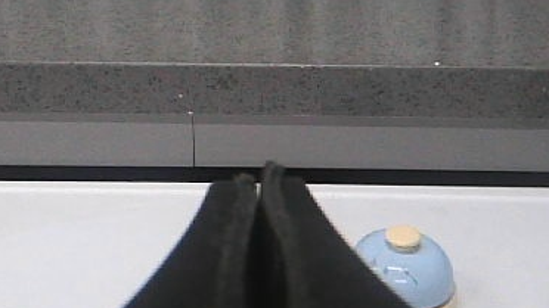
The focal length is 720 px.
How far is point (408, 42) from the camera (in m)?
0.559
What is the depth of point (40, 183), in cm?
55.1
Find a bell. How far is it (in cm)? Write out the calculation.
Location: (409, 264)
Edge pixels: (376, 230), (455, 304)
Span in the image = √((455 - 376)² + (304 - 230)²) = 108 px
Actual span ≈ 5.8 cm
Distance from the camera = focal length · actual span / span in the image = 720 · 5.8 / 108 = 38.7 cm
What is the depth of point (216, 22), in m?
0.615
